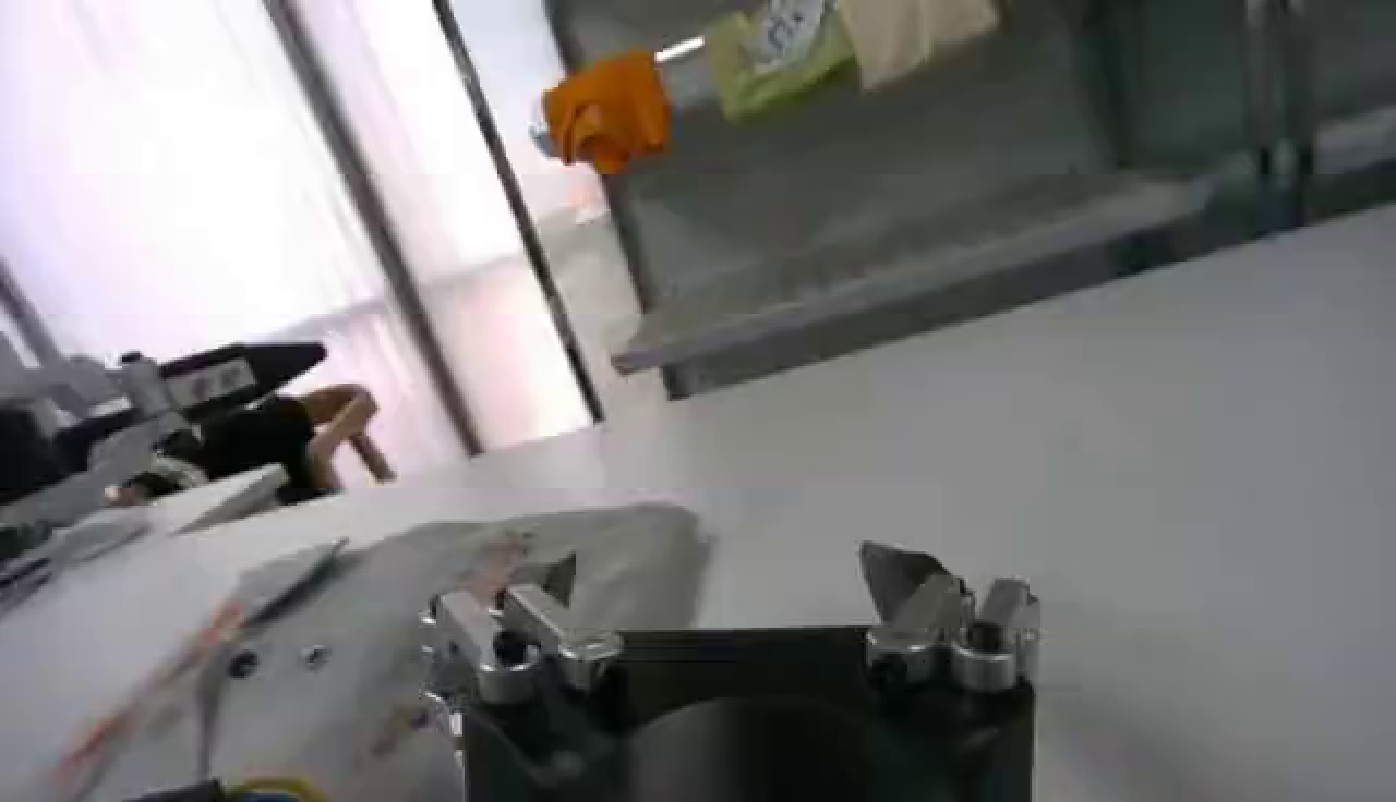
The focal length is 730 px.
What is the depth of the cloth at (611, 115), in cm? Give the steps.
True size ≈ 18.5 cm
Endpoints: (553, 136), (666, 96)
Size in the image = √((666 − 553)² + (136 − 96)²) = 120 px
Depth = focal length × true size ÷ size in the image = 730 × 18.5 ÷ 120 = 112.5 cm
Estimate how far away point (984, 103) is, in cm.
131.8
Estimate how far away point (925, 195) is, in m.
1.394
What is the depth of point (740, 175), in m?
1.430
